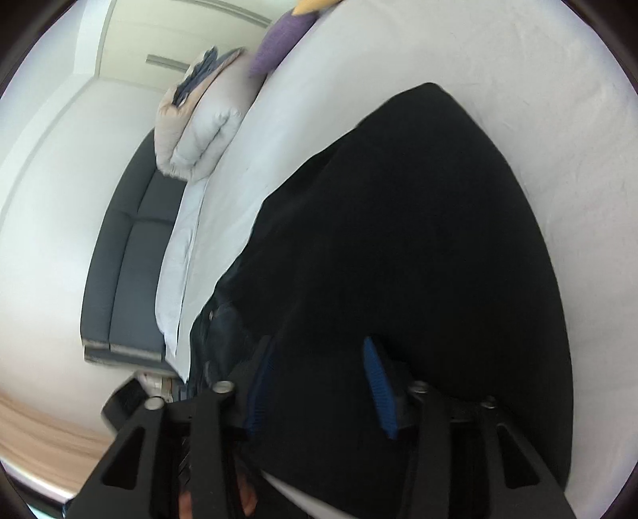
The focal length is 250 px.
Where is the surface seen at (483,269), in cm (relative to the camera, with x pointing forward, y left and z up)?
(8.0, -6.3, 0.2)

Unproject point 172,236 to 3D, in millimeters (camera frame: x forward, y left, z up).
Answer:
(1222, 863, 226)

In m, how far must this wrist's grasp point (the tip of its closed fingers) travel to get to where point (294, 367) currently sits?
0.035

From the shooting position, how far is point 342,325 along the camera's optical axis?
12.9 centimetres

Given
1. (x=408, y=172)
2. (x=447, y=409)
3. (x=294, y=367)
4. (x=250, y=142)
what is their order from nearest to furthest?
(x=447, y=409)
(x=408, y=172)
(x=294, y=367)
(x=250, y=142)

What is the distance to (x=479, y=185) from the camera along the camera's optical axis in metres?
0.081

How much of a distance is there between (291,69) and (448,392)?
74.2 centimetres

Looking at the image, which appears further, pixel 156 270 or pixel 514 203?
pixel 156 270

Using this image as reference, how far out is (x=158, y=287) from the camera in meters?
1.151

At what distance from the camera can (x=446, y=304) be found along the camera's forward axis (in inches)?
3.55

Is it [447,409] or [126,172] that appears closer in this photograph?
[447,409]

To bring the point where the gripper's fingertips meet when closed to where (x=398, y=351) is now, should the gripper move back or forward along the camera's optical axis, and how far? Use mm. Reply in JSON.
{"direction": "back", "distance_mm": 26}

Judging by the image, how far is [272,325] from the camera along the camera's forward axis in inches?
7.20

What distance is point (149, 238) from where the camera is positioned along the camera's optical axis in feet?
4.312

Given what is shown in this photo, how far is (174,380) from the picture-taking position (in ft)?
3.509

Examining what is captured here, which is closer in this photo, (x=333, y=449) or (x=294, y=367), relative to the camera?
(x=333, y=449)

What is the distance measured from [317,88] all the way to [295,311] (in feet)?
1.127

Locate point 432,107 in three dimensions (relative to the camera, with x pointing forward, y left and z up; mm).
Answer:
(98, -60, 90)

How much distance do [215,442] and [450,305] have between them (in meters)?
0.095

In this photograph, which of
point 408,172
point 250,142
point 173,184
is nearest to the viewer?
point 408,172

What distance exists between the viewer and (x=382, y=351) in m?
0.100

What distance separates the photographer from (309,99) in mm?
309

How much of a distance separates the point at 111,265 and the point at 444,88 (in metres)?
1.727

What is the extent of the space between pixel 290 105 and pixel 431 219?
0.412 metres

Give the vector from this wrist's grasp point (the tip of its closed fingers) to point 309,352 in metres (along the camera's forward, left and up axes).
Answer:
(0.014, 0.008, -0.010)

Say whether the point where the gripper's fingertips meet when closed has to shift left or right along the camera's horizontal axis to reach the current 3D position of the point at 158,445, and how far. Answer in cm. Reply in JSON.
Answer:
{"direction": "left", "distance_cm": 4.6}

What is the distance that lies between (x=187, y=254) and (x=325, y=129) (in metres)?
1.075
